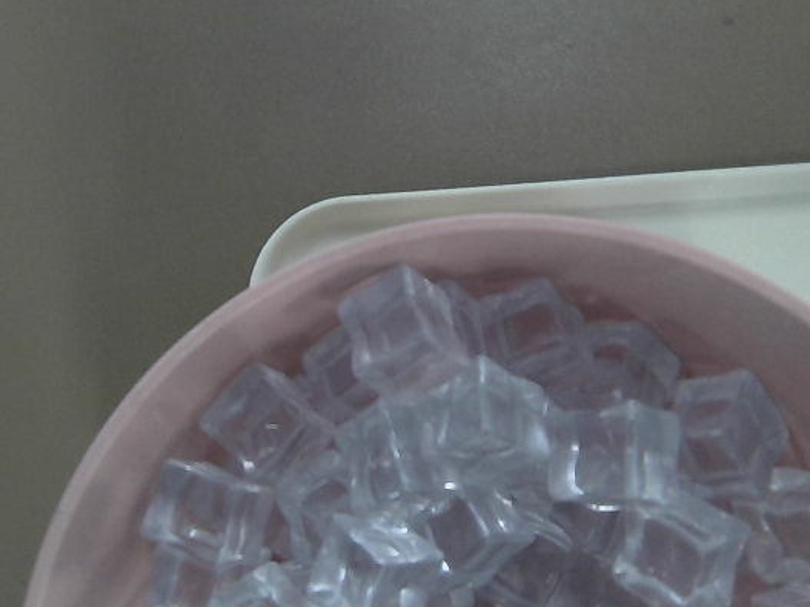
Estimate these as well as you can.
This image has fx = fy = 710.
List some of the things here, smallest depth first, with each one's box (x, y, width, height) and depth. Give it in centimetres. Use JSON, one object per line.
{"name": "clear plastic cube", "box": [338, 266, 129, 127], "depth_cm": 16.0}
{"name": "clear plastic cube", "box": [413, 358, 139, 128], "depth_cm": 16.2}
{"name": "clear plastic cube", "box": [549, 401, 132, 103], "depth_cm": 16.4}
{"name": "clear plastic cube", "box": [675, 370, 113, 128], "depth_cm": 16.5}
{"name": "clear plastic cube", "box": [417, 489, 118, 96], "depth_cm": 17.4}
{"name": "clear plastic cube", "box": [141, 459, 134, 107], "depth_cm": 17.5}
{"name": "clear plastic cube", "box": [278, 450, 74, 112], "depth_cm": 17.6}
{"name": "clear plastic cube", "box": [303, 327, 75, 97], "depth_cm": 17.7}
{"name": "clear plastic cube", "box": [201, 364, 131, 117], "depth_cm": 17.8}
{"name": "clear plastic cube", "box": [481, 278, 111, 111], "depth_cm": 17.9}
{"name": "clear plastic cube", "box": [573, 321, 108, 89], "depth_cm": 18.2}

